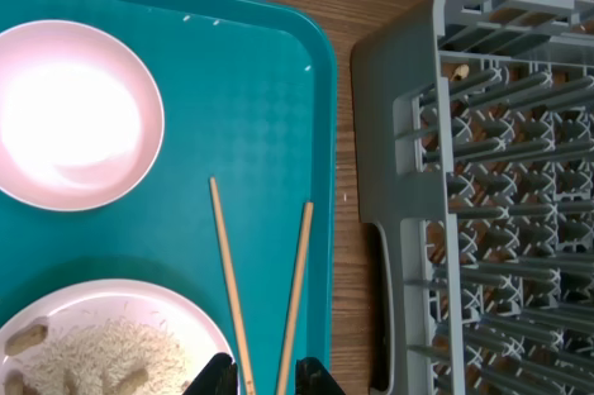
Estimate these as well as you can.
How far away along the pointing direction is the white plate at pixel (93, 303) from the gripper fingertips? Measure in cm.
17.4cm
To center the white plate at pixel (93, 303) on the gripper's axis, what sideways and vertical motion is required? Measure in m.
left 0.127m, then down 0.109m
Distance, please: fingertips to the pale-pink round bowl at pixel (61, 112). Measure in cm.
26.8cm
